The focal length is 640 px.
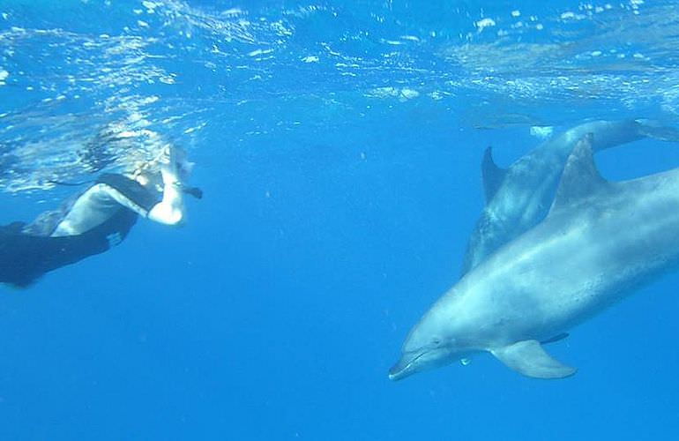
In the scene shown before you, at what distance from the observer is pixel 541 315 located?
10023 millimetres

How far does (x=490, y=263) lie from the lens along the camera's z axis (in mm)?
10516

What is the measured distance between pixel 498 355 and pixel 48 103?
11.9 meters

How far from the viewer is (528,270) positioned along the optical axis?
10.1m

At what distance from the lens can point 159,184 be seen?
10.4 meters

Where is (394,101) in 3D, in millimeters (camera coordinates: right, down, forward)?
(2029, -4366, 23406)

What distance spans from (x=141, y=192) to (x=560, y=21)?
9458 mm

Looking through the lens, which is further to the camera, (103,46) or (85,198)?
(103,46)

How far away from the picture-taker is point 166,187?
8.45m

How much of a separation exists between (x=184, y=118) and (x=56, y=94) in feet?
18.9

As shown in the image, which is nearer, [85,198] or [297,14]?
[85,198]

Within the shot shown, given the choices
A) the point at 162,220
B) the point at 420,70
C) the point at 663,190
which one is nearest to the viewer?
the point at 162,220

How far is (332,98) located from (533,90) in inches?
268

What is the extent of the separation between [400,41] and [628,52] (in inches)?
240

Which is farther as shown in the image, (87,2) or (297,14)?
(297,14)

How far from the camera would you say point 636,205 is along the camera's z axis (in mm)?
9797

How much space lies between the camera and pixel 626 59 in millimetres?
16969

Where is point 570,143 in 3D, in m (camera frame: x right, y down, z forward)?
(6.09, -2.04, 16.78)

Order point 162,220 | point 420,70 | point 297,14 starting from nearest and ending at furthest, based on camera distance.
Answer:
point 162,220 < point 297,14 < point 420,70

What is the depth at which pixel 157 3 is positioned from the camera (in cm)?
1071

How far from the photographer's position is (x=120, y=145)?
66.8ft

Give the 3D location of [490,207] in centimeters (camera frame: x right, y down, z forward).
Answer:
(359, -30, 1508)

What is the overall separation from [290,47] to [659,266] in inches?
355
